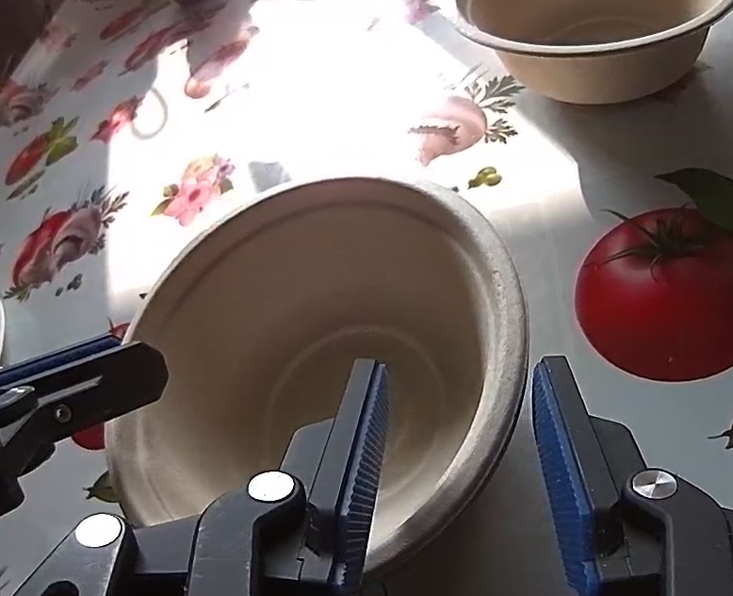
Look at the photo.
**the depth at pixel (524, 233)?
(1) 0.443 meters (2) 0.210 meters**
2

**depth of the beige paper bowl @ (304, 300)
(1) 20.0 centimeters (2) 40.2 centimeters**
1

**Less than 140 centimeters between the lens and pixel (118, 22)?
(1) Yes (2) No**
1

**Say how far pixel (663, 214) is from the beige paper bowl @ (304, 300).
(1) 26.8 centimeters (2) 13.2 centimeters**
2

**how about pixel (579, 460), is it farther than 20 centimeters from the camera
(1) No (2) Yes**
1

